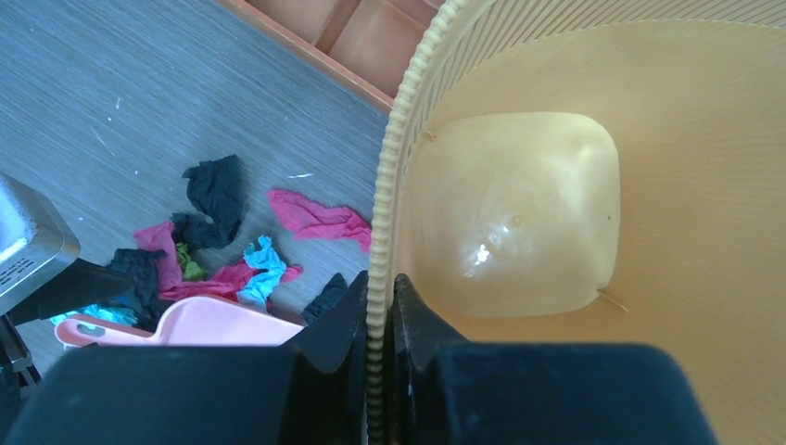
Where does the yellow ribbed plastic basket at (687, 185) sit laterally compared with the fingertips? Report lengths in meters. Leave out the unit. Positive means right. +0.163
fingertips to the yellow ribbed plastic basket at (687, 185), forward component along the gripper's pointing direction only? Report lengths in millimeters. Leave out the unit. 70
